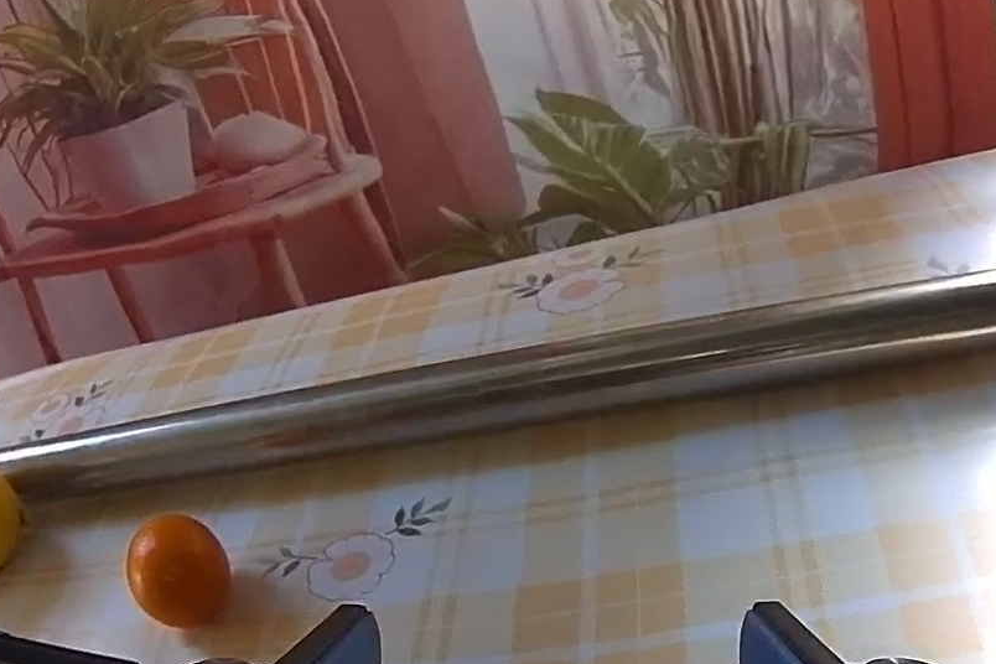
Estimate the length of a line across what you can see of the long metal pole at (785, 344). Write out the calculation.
Actual span ≈ 2.6 cm
Edges: (779, 303), (792, 383)
Span in pixels = √((792 − 779)² + (383 − 303)²) = 81 px
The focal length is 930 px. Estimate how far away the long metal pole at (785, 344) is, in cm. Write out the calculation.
Distance from the camera = focal length × actual span / span in pixels = 930 × 2.6 / 81 = 29.9 cm
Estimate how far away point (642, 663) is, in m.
0.238
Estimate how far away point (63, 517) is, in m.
0.363
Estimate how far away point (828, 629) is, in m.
0.229
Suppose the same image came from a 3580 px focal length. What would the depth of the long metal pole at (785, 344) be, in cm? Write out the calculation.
Distance from the camera = focal length × actual span / span in pixels = 3580 × 2.6 / 81 = 114.9 cm
